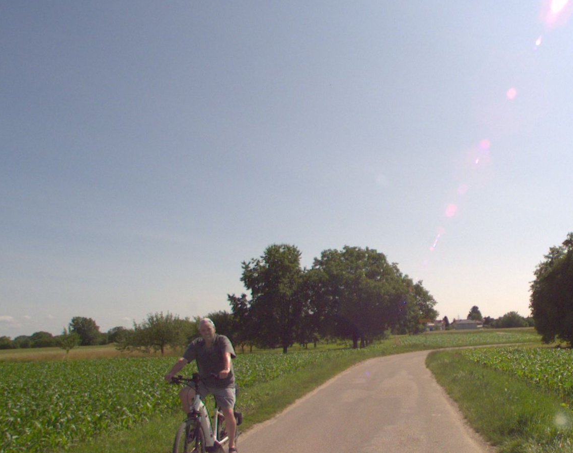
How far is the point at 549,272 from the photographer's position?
3953cm

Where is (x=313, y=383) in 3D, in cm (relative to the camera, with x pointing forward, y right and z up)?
(1513, 79, -481)

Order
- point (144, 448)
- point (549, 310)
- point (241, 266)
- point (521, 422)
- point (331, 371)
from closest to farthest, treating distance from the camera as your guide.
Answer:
point (521, 422), point (144, 448), point (331, 371), point (549, 310), point (241, 266)

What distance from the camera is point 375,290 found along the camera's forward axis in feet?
169

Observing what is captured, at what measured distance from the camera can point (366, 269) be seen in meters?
57.4

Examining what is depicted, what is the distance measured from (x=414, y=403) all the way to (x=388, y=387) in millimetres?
3199

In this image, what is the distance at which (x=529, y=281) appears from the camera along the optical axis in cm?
4141

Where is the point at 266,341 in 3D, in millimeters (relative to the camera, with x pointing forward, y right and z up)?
(56952, -2369, -12955)

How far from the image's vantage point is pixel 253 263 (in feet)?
216

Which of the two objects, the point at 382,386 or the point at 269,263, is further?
the point at 269,263

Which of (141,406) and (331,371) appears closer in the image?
(141,406)

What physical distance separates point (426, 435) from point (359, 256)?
2082 inches

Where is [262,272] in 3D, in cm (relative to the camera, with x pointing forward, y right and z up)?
(6420, -289, -580)

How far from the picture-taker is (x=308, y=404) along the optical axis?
10988 mm

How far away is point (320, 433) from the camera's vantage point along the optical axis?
7.19 metres

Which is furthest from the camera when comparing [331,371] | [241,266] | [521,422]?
[241,266]

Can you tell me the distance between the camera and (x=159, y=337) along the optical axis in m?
61.4

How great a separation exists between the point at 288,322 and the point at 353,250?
12035 millimetres

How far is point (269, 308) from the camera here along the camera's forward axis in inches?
2520

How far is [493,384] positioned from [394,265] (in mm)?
49782

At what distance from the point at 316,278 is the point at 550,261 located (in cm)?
2498

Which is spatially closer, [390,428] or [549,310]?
[390,428]

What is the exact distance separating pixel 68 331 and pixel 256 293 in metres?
25.6
